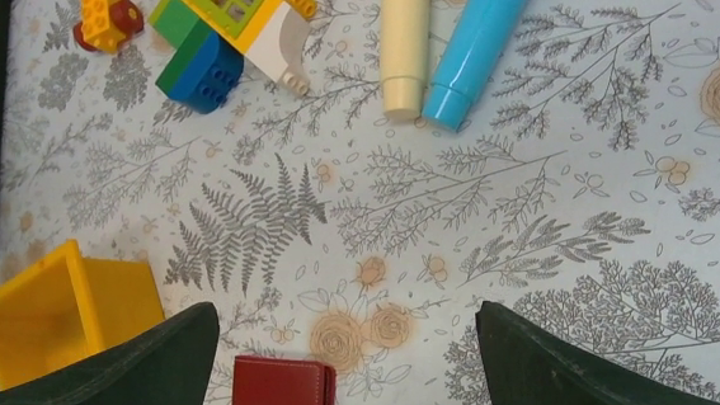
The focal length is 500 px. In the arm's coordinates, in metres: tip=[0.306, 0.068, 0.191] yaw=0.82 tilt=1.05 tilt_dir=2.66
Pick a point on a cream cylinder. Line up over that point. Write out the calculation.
Cream cylinder: at (408, 103)
Spot straight below the gripper: (468, 314)
Error right in the picture ≈ -0.029 m
Error up in the picture ≈ 0.133 m
Picture right, in the arm's axes = (cos(yaw), sin(yaw)) = (cos(0.82), sin(0.82)) = (0.682, 0.731)
Picture up, in the arm's axes = (-sin(yaw), cos(yaw)) = (-0.731, 0.682)
Move = error right · picture right + error up · picture up = -0.029 · (0.682, 0.731) + 0.133 · (-0.731, 0.682) = (-0.117, 0.070) m
Target = tip + move = (0.306, 0.068) + (-0.117, 0.070) = (0.189, 0.138) m
Distance to move = √((-0.117)² + 0.070²) = 0.136 m
Lined up to begin with (within 0.02 m)? 0.136 ≥ 0.02, so no
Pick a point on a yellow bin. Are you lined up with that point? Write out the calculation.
Yellow bin: at (92, 319)
Spot straight below the gripper: (468, 314)
Error right in the picture ≈ -0.238 m
Error up in the picture ≈ -0.005 m
Picture right, in the arm's axes = (cos(yaw), sin(yaw)) = (cos(0.82), sin(0.82)) = (0.682, 0.731)
Picture up, in the arm's axes = (-sin(yaw), cos(yaw)) = (-0.731, 0.682)
Move = error right · picture right + error up · picture up = -0.238 · (0.682, 0.731) + (-0.005) · (-0.731, 0.682) = (-0.159, -0.177) m
Target = tip + move = (0.306, 0.068) + (-0.159, -0.177) = (0.147, -0.109) m
Distance to move = √((-0.159)² + (-0.177)²) = 0.238 m
Lined up (within 0.02 m)? 0.238 ≥ 0.02, so no
